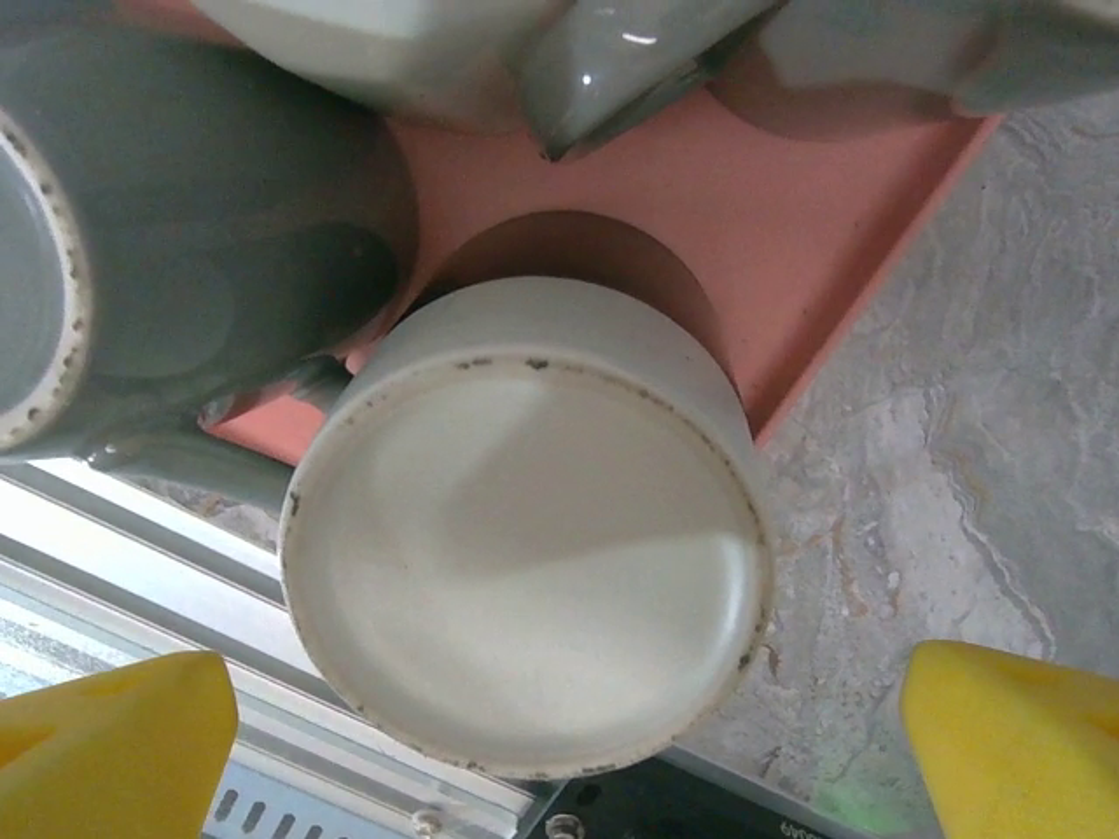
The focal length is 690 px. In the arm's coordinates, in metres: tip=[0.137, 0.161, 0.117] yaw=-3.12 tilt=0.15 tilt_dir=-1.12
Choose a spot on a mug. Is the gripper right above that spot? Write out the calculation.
Mug: pixel (207, 214)
Where the gripper would land: (571, 653)
Gap right in the picture: about -0.054 m
Gap up in the picture: about 0.061 m
Picture right, in the arm's axes = (cos(yaw), sin(yaw)) = (cos(-3.12), sin(-3.12)) = (-1.000, -0.022)
Picture up, in the arm's axes = (-sin(yaw), cos(yaw)) = (0.022, -1.000)
Move = gap right * picture right + gap up * picture up = -0.054 * (-1.000, -0.022) + 0.061 * (0.022, -1.000) = (0.055, -0.060) m
Goal = tip + move = (0.137, 0.161) + (0.055, -0.060) = (0.192, 0.101) m
Distance to move = sqrt(0.055^2 + (-0.060)^2) = 0.081 m
Lined up (within 0.02 m)? 0.081 >= 0.02, so no
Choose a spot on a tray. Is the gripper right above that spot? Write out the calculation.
Tray: pixel (791, 231)
Where the gripper would land: (571, 653)
Gap right in the picture: about 0.051 m
Gap up in the picture: about 0.055 m
Picture right, in the arm's axes = (cos(yaw), sin(yaw)) = (cos(-3.12), sin(-3.12)) = (-1.000, -0.022)
Picture up, in the arm's axes = (-sin(yaw), cos(yaw)) = (0.022, -1.000)
Move = gap right * picture right + gap up * picture up = 0.051 * (-1.000, -0.022) + 0.055 * (0.022, -1.000) = (-0.050, -0.056) m
Goal = tip + move = (0.137, 0.161) + (-0.050, -0.056) = (0.087, 0.105) m
Distance to move = sqrt((-0.050)^2 + (-0.056)^2) = 0.075 m
Lined up (within 0.02 m)? 0.075 >= 0.02, so no
